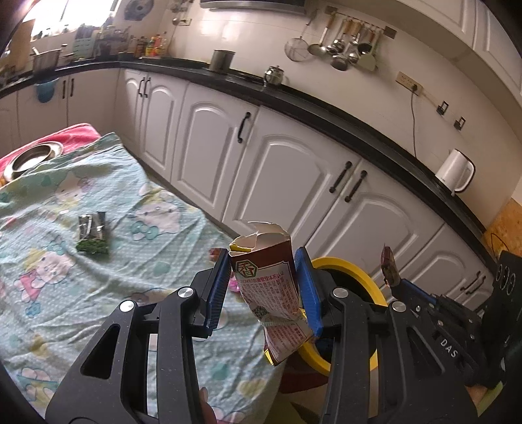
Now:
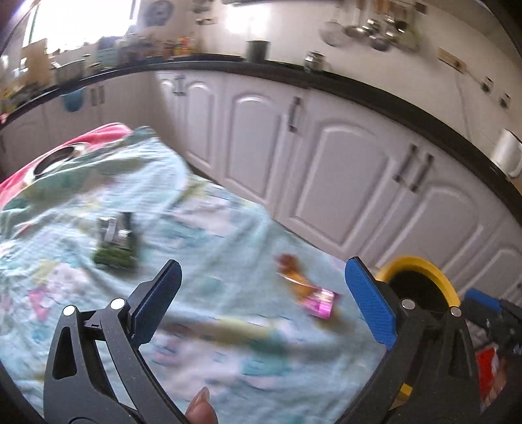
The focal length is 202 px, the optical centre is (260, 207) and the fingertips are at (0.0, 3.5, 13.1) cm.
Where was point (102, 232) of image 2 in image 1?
[81, 226]
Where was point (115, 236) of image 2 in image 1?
[92, 230]
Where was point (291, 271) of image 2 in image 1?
[218, 260]
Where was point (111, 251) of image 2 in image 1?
[89, 241]
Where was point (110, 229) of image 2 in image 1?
[87, 225]
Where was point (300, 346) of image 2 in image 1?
[222, 312]
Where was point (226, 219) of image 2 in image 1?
[175, 220]
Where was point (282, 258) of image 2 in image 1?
[213, 250]
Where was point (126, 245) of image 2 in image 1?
[100, 237]
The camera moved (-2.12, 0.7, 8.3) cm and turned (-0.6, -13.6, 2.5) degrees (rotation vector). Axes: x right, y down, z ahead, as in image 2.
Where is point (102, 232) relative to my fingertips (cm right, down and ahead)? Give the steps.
Same point in image 1: (81, 226)
Lens distortion: too large to triangulate
Estimated depth ≈ 17.6 cm
Right of the camera ≈ -18.0 cm
Down from the camera ≈ 2.8 cm
Offset = (right, down, depth) - fingertips = (-18.0, 2.8, 17.6) - (0.0, 3.5, 13.1) = (-18.0, -0.7, 4.5) cm
Would closing now pinch that exact spot? no
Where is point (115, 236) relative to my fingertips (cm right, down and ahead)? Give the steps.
Same point in image 1: (92, 230)
Lens distortion: too large to triangulate
Estimated depth ≈ 17.2 cm
Right of the camera ≈ -15.4 cm
Down from the camera ≈ 3.1 cm
Offset = (right, down, depth) - fingertips = (-15.4, 3.1, 17.2) - (0.0, 3.5, 13.1) = (-15.4, -0.4, 4.1) cm
Would closing now pinch that exact spot? no
